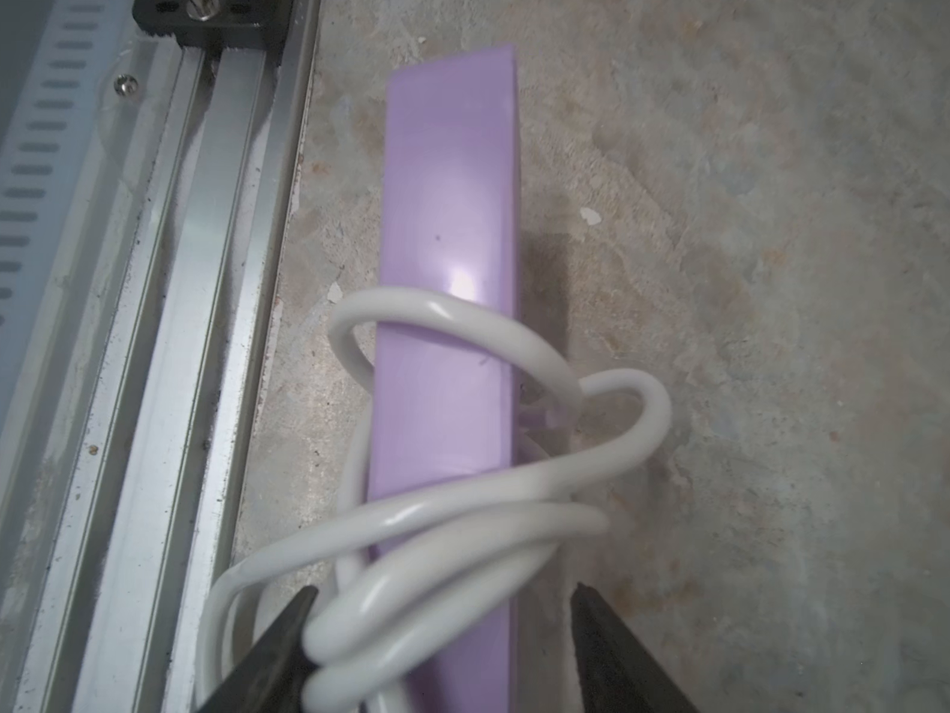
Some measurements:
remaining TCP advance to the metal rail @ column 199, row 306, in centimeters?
9.7 centimeters.

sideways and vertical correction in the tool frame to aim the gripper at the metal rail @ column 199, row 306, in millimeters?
Left by 103 millimeters, then up by 37 millimeters.

